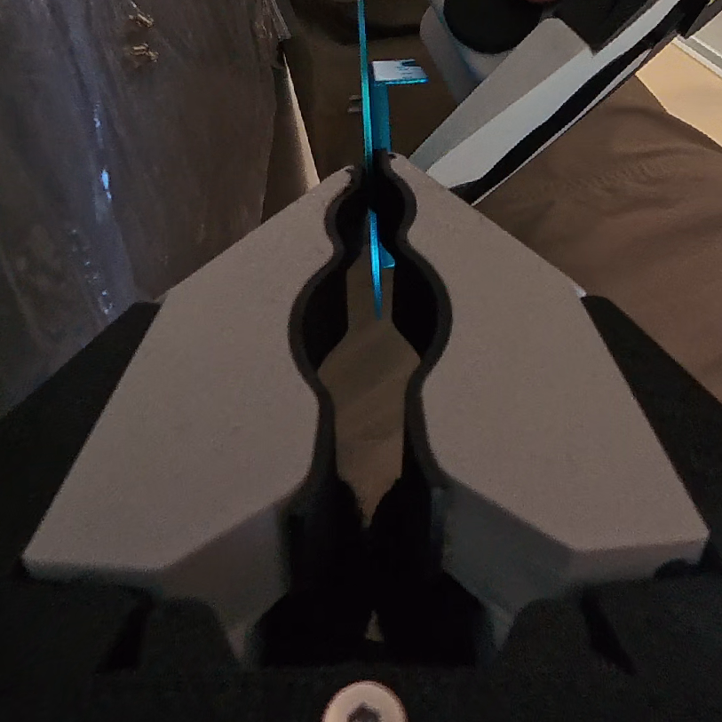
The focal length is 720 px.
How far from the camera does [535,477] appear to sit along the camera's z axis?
0.246ft

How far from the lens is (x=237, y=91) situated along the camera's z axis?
0.303 metres

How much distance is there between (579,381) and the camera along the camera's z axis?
0.084 metres

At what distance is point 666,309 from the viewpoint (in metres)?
0.322

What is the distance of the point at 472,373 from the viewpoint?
86 mm

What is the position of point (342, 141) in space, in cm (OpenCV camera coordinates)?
(-1.1, -15.7, 48.0)

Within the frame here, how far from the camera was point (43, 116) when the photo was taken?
0.398 ft

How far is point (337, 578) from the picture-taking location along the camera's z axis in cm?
15.2

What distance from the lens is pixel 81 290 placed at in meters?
0.137

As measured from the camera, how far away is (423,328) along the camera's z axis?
107mm

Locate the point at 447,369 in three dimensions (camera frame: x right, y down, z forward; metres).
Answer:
(0.011, 0.000, 0.086)

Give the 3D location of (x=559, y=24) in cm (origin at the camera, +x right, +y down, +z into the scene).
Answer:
(4.9, -8.4, 16.2)
